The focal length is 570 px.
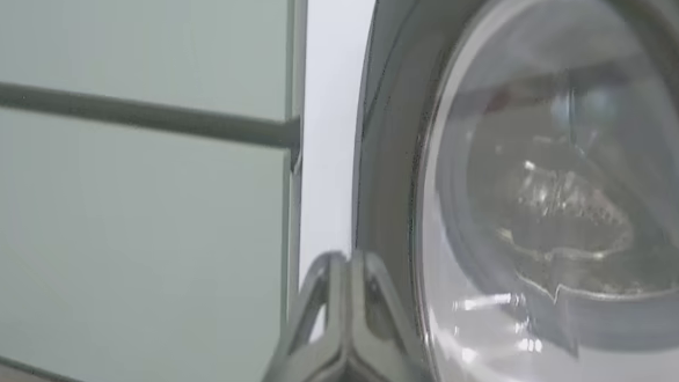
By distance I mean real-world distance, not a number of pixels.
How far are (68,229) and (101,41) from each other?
249 millimetres

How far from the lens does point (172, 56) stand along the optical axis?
57.3 centimetres

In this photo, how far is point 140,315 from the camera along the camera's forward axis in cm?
72.3

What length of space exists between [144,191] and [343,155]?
247mm

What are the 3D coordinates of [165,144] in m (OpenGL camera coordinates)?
(-0.186, 0.050, -0.618)

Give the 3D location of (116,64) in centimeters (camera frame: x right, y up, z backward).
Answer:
(-23.1, 13.1, -60.1)

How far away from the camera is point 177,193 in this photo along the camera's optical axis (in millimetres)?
634

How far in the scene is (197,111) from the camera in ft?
1.942

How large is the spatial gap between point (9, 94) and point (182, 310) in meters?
0.325

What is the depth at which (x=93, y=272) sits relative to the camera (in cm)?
72.5

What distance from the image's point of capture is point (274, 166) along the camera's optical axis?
1.904 feet

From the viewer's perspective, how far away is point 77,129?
25.67 inches

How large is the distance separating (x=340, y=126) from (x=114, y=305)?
15.83 inches

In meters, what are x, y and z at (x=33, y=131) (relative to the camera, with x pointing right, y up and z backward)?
(-0.357, 0.069, -0.676)

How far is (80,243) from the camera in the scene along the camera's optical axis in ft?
2.348

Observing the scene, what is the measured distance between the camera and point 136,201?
0.660 metres

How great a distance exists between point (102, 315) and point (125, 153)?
24.0 cm
